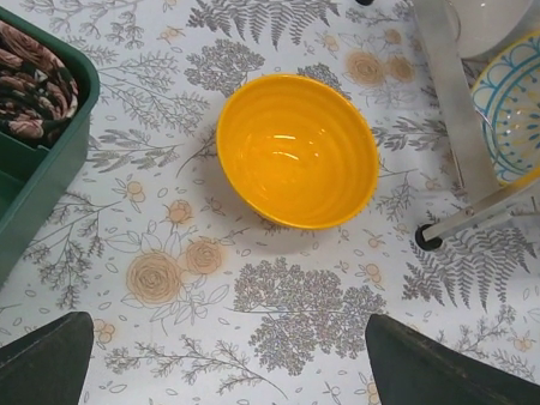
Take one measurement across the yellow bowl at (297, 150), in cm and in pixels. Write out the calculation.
Actual size ~ 12.6 cm
Edges: (243, 86), (352, 217)
Apparent size = sqrt((352 - 243)**2 + (217 - 86)**2) = 170 px
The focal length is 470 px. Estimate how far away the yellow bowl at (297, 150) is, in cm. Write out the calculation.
Distance from the camera = focal length * actual size / apparent size = 470 * 12.6 / 170 = 34.8 cm
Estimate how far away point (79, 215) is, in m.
0.341
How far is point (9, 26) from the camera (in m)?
0.276
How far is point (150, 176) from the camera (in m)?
0.362
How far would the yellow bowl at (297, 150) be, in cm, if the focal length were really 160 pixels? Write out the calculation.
Distance from the camera = focal length * actual size / apparent size = 160 * 12.6 / 170 = 11.9 cm
